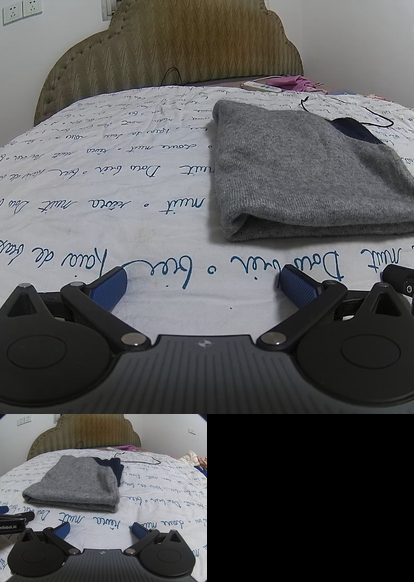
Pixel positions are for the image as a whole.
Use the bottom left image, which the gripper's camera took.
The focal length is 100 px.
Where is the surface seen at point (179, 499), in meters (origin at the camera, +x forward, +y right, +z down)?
(0.192, 0.203, -0.003)

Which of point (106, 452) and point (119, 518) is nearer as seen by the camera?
point (119, 518)

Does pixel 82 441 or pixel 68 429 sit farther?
pixel 82 441

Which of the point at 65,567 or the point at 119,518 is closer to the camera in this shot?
the point at 65,567

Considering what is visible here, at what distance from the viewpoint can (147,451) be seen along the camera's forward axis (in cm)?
129.3

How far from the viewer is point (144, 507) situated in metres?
0.173

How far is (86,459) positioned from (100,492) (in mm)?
141

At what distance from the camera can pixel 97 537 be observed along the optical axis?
0.122 meters

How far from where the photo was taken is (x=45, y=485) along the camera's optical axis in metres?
0.198

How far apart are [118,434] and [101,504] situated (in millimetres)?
1631

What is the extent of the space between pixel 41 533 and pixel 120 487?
7.63 inches

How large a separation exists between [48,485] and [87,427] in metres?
1.186

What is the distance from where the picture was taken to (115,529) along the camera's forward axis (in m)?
0.134

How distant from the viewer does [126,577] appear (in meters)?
0.036

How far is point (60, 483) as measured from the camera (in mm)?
207

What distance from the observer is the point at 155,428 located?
53.25 inches

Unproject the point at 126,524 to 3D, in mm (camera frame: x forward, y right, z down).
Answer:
(142, 38, 37)
